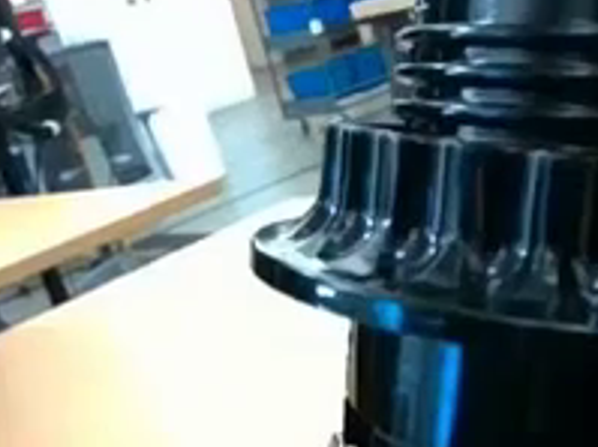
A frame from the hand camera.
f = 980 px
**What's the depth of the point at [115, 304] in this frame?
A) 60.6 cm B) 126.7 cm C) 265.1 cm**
B

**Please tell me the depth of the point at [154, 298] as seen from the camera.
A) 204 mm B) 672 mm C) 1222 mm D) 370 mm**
C

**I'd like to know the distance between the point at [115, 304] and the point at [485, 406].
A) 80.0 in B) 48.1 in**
B

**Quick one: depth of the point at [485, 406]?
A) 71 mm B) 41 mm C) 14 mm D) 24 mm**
A

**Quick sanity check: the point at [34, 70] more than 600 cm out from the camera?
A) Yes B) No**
B

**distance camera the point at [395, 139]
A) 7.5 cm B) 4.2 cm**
A

